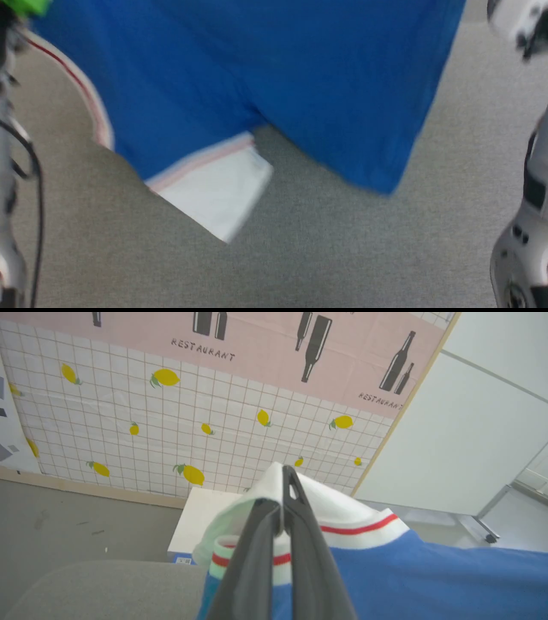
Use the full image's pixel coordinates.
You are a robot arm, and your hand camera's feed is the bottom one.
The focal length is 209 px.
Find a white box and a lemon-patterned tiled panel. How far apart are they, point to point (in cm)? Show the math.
White box: pixel (201, 517), depth ≈ 74.6 cm
Lemon-patterned tiled panel: pixel (171, 431), depth ≈ 71.2 cm
Offset across the image ≈ 31.9 cm
Depth offset = 74.6 - 71.2 = 3.4 cm
Straight-line distance = √(offset across the image² + depth offset²) = √(31.9² + 3.4²) = 32.1 cm
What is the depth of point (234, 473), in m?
0.827
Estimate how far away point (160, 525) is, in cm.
82.6
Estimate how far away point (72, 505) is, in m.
0.793
